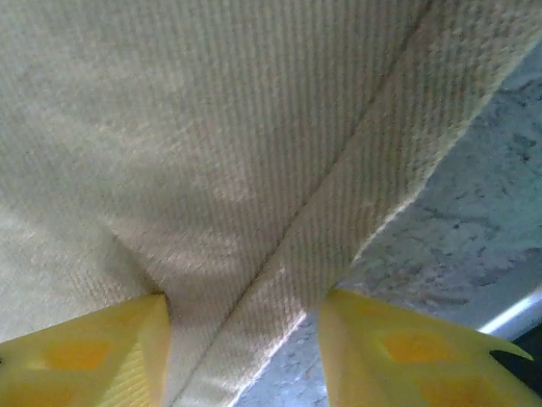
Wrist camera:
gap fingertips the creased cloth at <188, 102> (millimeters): 53
